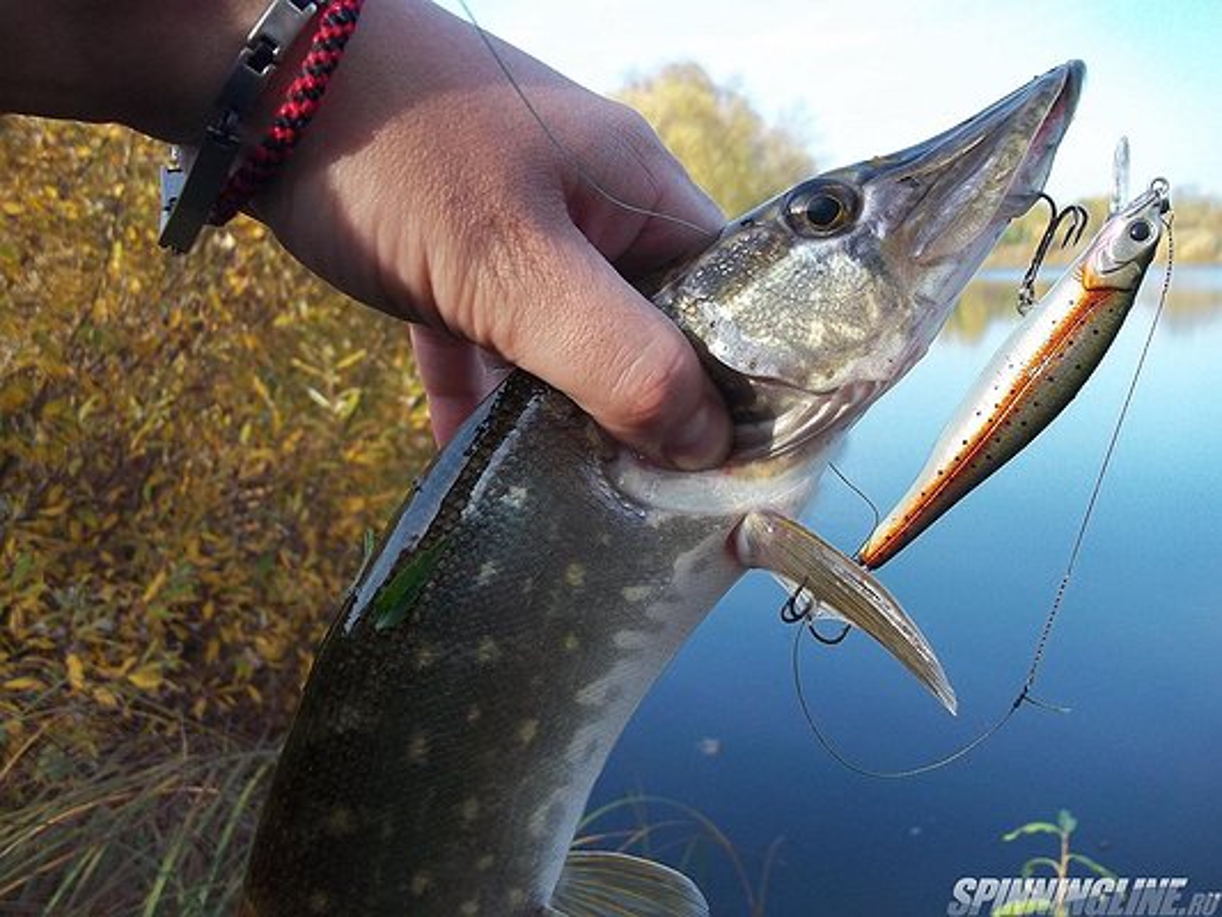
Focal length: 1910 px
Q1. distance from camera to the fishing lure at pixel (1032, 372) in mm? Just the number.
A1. 400

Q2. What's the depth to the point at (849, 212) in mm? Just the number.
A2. 407

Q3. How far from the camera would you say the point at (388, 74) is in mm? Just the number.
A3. 407

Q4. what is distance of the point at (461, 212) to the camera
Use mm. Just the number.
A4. 405

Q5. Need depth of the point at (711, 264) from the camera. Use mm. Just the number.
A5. 417

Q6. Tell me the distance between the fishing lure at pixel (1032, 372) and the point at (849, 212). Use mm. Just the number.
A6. 51

